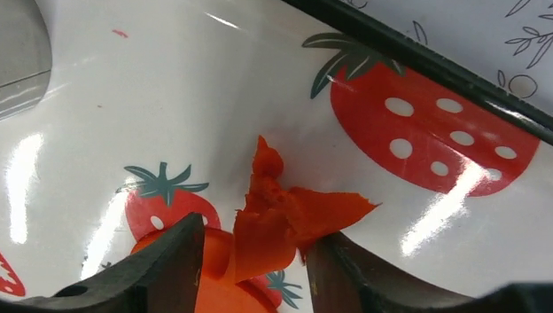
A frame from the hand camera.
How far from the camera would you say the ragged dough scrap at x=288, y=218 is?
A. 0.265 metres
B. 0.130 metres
B
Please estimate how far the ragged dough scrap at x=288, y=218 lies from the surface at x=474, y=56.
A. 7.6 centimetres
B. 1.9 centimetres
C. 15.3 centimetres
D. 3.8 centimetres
A
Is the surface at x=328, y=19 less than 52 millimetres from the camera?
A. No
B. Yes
A
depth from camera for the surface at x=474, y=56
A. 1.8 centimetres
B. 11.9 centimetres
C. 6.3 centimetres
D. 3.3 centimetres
B
